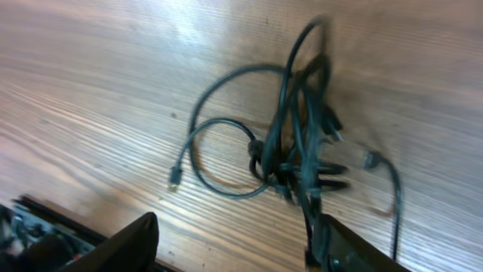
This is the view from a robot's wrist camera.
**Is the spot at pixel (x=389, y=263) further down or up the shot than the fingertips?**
Down

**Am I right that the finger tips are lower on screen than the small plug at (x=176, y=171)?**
Yes

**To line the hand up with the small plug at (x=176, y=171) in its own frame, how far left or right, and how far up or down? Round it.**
Left: 8 cm, down: 11 cm

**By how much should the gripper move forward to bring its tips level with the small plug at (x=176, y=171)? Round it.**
21 cm

